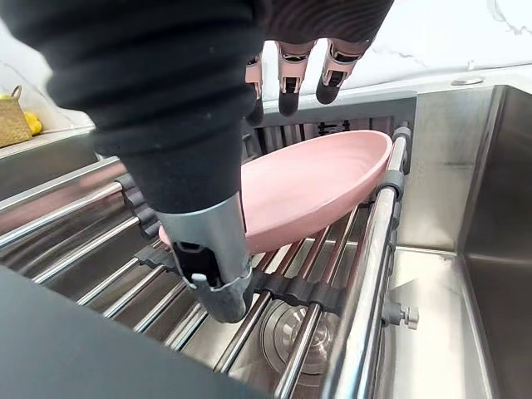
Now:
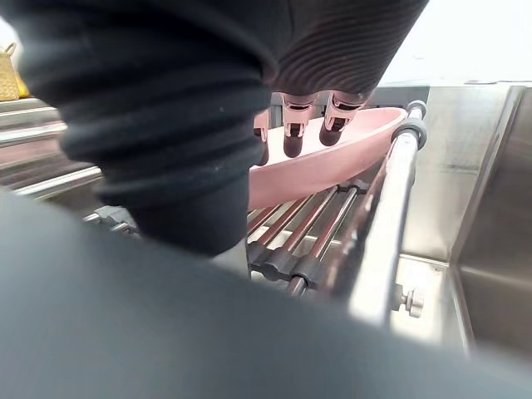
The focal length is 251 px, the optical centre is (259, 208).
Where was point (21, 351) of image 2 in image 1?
out of view
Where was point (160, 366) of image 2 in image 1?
out of view
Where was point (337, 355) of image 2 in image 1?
out of view
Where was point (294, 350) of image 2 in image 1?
out of view
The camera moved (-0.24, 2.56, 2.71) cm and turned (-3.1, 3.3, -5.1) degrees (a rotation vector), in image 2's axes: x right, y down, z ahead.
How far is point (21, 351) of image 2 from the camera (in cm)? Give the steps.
In image 1: out of view, so can't triangulate
Estimated depth ≈ 3.6 cm
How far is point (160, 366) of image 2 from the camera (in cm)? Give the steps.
In image 1: out of view, so can't triangulate
Estimated depth ≈ 3.6 cm
